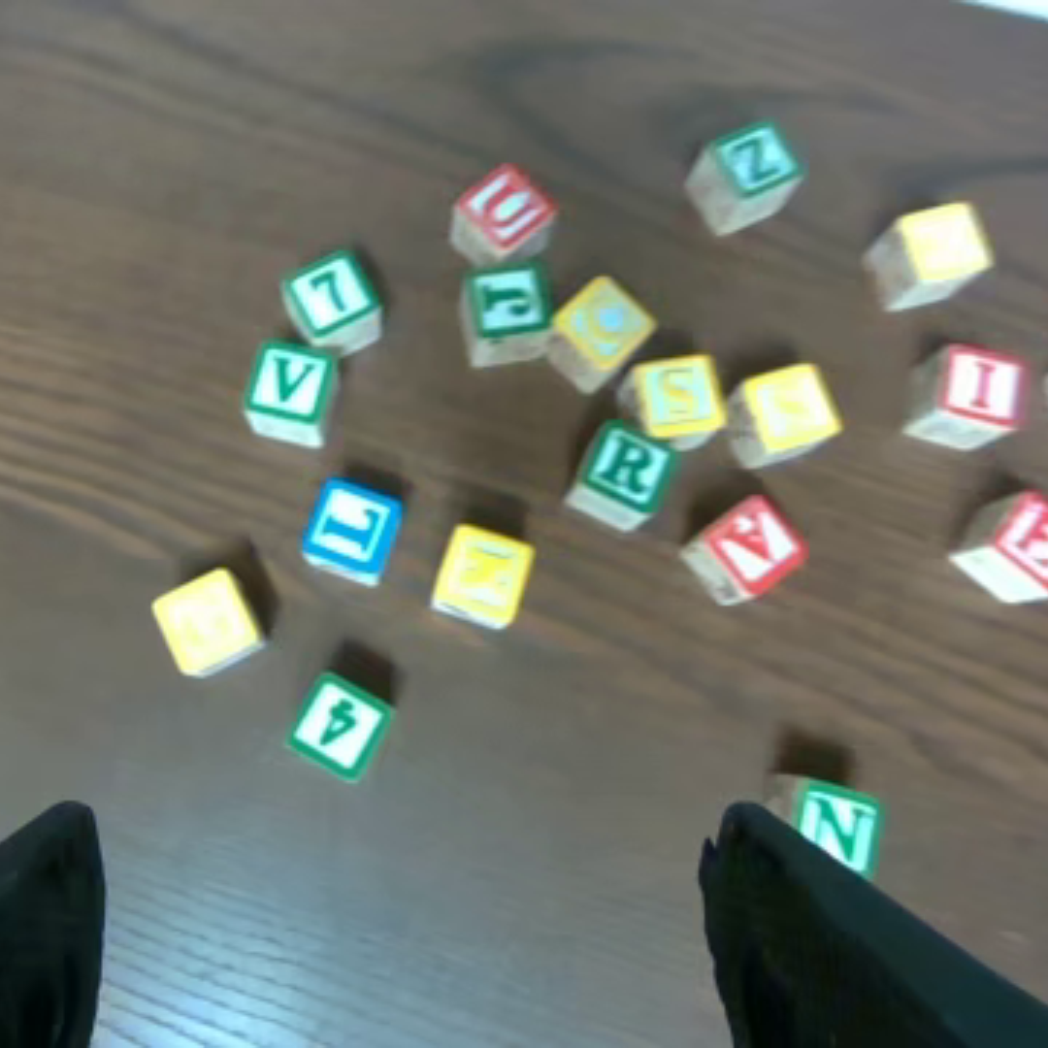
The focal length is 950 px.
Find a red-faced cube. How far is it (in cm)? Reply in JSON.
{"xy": [743, 554], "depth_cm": 35.3}
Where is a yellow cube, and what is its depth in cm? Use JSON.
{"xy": [205, 615], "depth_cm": 34.8}
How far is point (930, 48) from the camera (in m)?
0.432
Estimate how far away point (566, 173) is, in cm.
41.8
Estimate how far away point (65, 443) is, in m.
0.391
